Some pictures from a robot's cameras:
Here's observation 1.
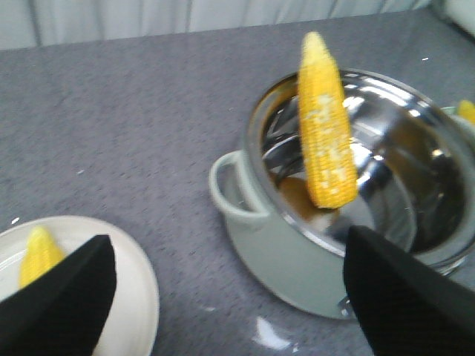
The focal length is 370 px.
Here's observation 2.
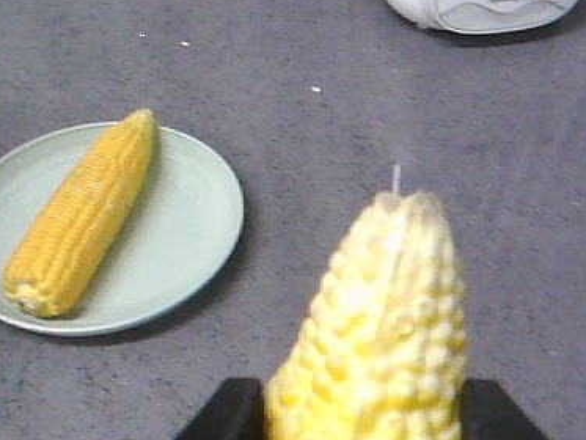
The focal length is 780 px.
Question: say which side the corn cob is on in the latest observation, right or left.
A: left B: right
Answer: A: left

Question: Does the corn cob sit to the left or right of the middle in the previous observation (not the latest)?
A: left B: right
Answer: B: right

